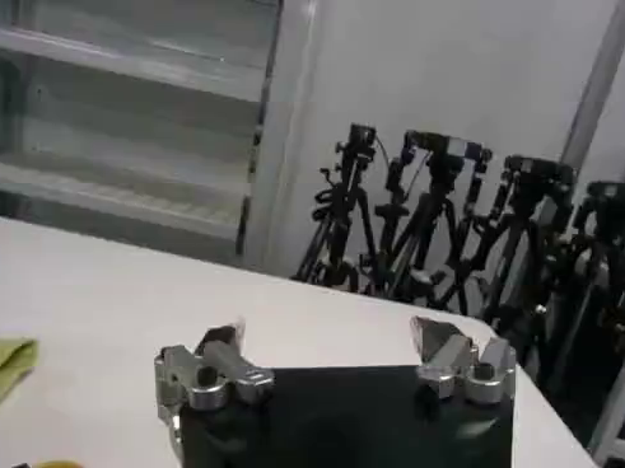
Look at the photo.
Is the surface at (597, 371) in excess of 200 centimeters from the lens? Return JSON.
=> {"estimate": false}
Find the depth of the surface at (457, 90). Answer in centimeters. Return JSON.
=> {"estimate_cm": 155.8}
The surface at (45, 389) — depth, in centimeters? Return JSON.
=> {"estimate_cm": 34.9}
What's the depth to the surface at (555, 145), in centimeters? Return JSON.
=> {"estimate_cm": 159.7}
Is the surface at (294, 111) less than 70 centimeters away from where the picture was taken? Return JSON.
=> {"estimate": false}
